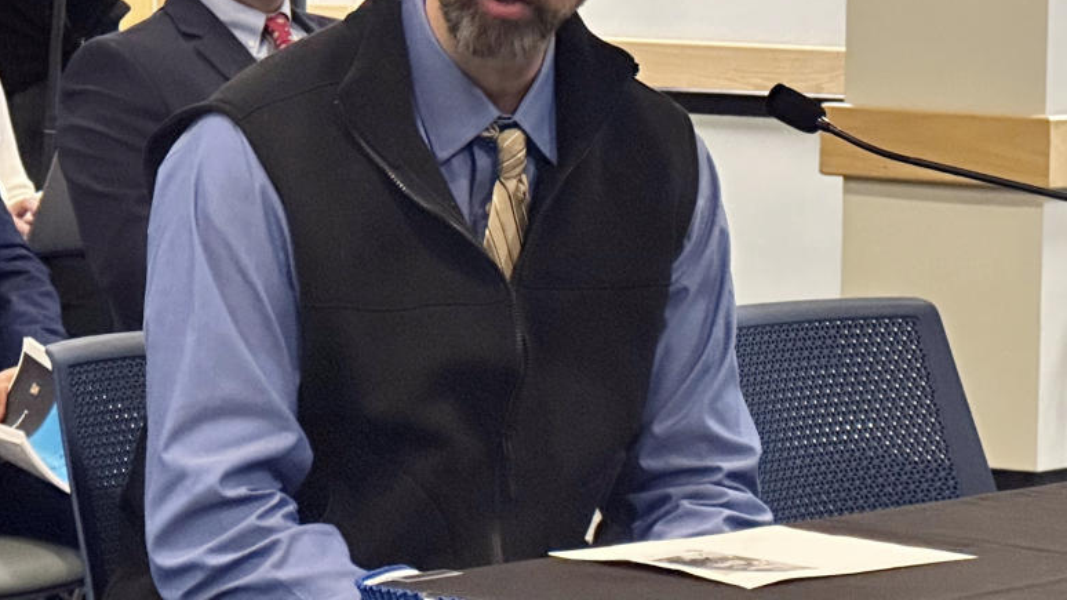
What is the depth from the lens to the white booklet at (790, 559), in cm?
231.4
